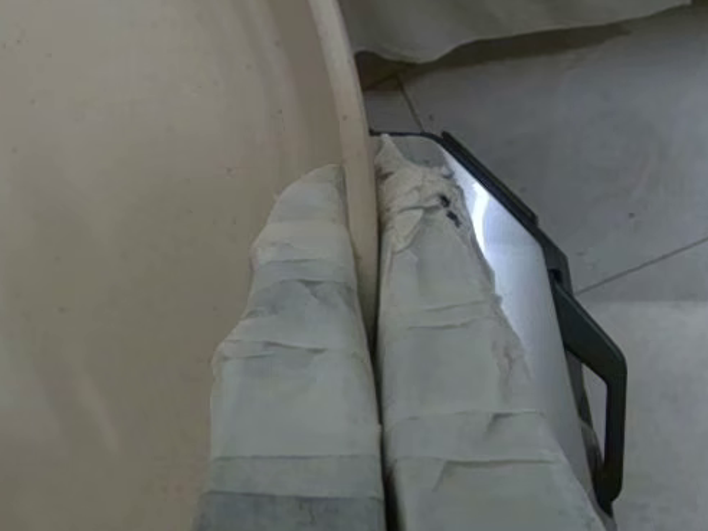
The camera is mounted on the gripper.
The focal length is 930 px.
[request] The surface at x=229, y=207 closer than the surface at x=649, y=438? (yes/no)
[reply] Yes
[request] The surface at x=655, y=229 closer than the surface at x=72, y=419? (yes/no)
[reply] No
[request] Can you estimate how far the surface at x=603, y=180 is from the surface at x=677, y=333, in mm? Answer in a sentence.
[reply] The segment joining the surface at x=677, y=333 and the surface at x=603, y=180 has a length of 188 mm.
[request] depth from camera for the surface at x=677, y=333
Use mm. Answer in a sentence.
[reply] From where the picture was taken, the surface at x=677, y=333 is about 1065 mm away.
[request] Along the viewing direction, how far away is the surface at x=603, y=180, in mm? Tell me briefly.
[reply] The depth at the surface at x=603, y=180 is 1072 mm.
